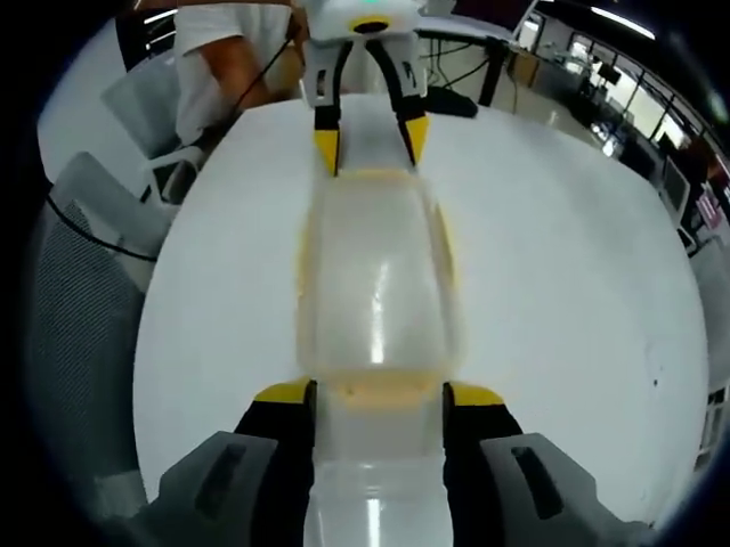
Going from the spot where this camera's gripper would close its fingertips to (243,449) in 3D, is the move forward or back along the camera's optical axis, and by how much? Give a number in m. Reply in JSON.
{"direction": "back", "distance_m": 0.081}

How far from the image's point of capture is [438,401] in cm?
13.6

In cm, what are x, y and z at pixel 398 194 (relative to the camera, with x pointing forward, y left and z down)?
(21.0, -2.1, -7.6)

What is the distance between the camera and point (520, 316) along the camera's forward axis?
161 millimetres

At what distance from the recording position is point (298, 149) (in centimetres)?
24.4

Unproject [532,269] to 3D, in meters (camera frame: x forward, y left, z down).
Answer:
(0.179, -0.137, -0.007)

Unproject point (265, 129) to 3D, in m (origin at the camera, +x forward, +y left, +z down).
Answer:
(0.276, 0.159, -0.215)

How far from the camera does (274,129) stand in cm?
27.3

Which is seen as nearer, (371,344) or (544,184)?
(371,344)

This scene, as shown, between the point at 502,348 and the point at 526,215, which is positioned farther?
the point at 526,215

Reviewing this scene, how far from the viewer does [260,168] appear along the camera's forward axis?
232 mm

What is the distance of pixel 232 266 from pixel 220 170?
15.8 centimetres

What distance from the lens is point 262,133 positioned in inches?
10.60

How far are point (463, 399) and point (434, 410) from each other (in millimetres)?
55

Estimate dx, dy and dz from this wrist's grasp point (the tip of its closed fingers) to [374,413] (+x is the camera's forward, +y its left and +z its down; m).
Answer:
(0.006, 0.011, 0.029)

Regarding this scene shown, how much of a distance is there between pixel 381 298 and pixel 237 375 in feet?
0.385

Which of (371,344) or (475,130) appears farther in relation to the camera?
(475,130)

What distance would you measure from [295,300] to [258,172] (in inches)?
6.49

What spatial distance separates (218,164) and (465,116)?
0.363 meters

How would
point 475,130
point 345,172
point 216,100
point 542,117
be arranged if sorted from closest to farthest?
point 345,172 → point 475,130 → point 216,100 → point 542,117

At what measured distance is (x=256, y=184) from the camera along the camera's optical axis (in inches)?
8.64

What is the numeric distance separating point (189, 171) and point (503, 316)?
784 mm

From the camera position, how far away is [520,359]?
0.146 metres

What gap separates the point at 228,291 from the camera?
167 millimetres

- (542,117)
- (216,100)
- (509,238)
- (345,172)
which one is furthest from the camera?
(542,117)

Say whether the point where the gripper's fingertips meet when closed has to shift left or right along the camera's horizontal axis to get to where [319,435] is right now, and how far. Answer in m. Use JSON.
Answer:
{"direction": "left", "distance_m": 0.046}

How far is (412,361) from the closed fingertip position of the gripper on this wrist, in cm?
2.3
